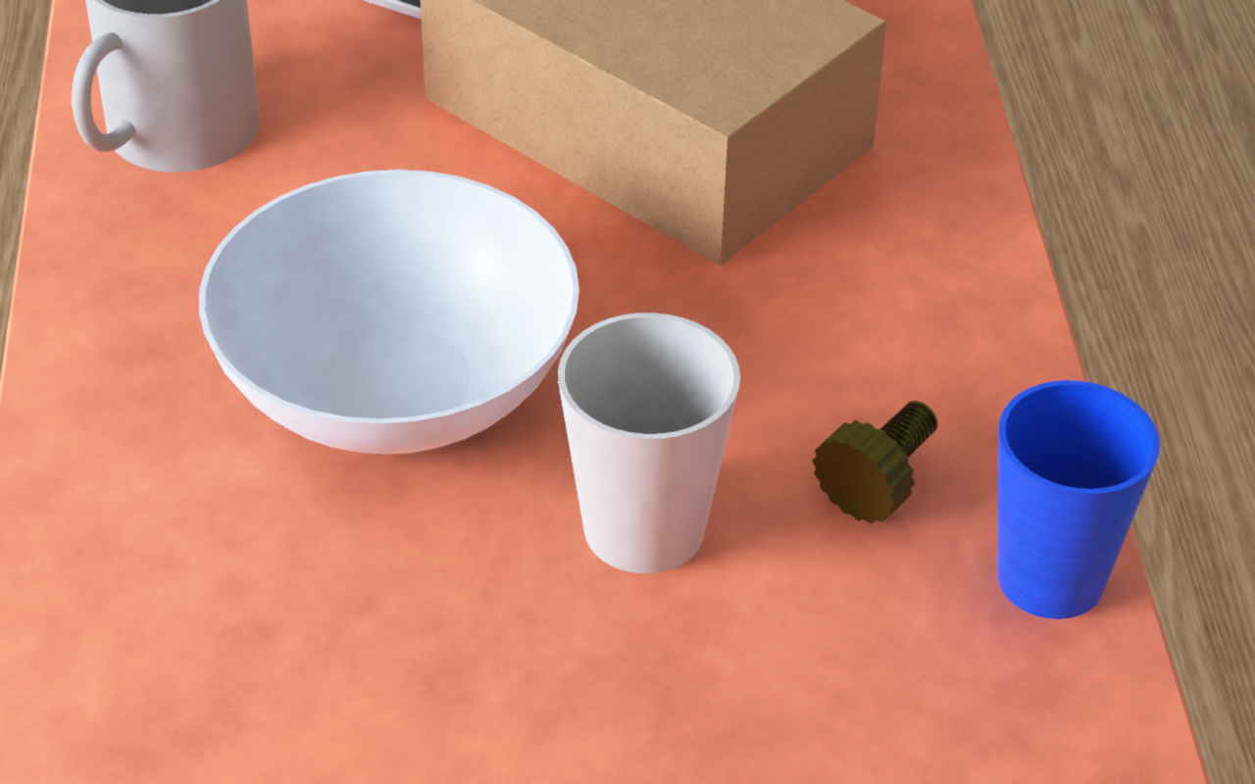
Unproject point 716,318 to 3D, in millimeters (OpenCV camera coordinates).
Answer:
(47, -39, 1346)

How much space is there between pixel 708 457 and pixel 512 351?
178mm

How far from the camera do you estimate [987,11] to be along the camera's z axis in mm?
2967

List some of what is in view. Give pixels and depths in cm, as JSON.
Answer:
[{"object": "mug", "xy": [169, 81], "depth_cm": 138.3}]

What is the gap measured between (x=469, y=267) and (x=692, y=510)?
8.67 inches

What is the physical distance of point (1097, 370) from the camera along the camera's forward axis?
2.533 meters

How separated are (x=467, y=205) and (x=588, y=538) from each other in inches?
8.21

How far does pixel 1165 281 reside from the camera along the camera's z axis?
2.631 m

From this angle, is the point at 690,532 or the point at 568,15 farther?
the point at 568,15

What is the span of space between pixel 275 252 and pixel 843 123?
0.325m

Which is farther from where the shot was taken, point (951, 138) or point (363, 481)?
point (951, 138)

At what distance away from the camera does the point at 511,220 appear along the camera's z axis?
1.317 m

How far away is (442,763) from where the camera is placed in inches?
44.62

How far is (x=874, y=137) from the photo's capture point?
1.447 m

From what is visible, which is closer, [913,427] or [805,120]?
[913,427]

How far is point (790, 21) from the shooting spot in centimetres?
138.9

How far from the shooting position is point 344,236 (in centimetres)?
133.5

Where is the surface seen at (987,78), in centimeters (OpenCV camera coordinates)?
(21.2, -18.4, 150.0)
